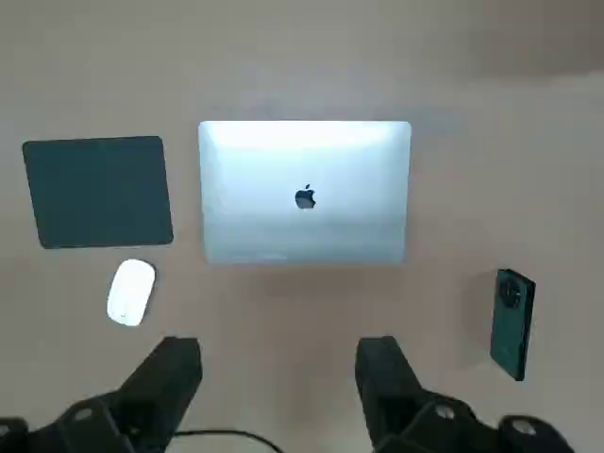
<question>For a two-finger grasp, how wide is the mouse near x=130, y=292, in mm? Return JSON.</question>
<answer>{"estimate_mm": 63}</answer>
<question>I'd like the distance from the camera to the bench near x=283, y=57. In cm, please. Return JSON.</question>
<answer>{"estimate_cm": 51}</answer>
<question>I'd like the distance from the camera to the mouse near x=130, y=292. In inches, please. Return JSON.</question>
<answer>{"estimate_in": 22}</answer>
